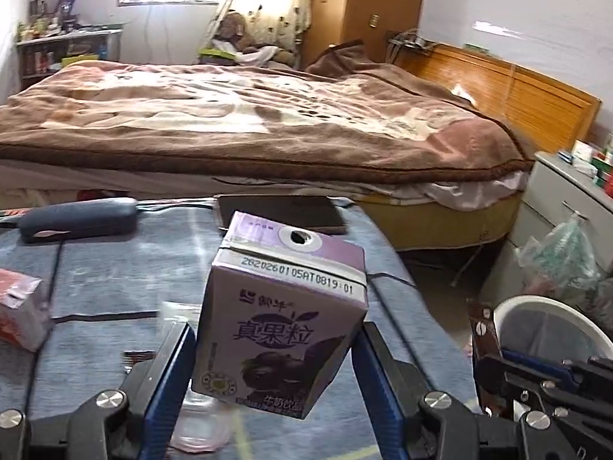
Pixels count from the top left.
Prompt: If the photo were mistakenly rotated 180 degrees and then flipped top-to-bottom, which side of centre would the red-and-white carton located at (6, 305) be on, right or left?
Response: right

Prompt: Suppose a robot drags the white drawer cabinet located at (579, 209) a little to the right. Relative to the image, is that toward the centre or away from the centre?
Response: away from the centre

